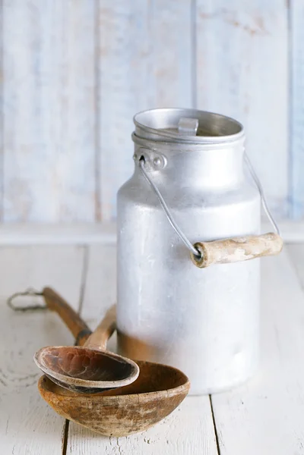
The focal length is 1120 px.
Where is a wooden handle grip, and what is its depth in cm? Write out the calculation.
Position in the image: (237, 249)
Edge pixels: (191, 256), (282, 242)
Size in pixels = √((282 - 191)² + (256 - 242)²) = 92 px
True size ≈ 8.7 cm
Distance = focal length · true size / size in pixels = 1120 · 8.7 / 92 = 105.9 cm
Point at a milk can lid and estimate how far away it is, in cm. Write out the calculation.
Position in the image: (186, 126)
Edge pixels: (134, 122), (243, 130)
Size in pixels = √((243 - 134)² + (130 - 122)²) = 109 px
True size ≈ 11.0 cm
Distance = focal length · true size / size in pixels = 1120 · 11.0 / 109 = 113.0 cm
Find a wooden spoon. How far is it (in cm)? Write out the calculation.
Position in the image: (118, 400)
Edge pixels: (39, 391), (182, 399)
Size in pixels = √((182 - 39)² + (399 - 391)²) = 143 px
True size ≈ 12.6 cm
Distance = focal length · true size / size in pixels = 1120 · 12.6 / 143 = 98.7 cm
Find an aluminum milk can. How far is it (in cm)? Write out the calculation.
Position in the image: (163, 261)
Edge pixels: (183, 111), (199, 393)
Size in pixels = √((199 - 183)² + (393 - 111)²) = 282 px
True size ≈ 27.4 cm
Distance = focal length · true size / size in pixels = 1120 · 27.4 / 282 = 108.8 cm
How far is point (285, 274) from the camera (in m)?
1.446
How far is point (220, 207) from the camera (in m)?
1.064
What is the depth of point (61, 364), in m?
1.049
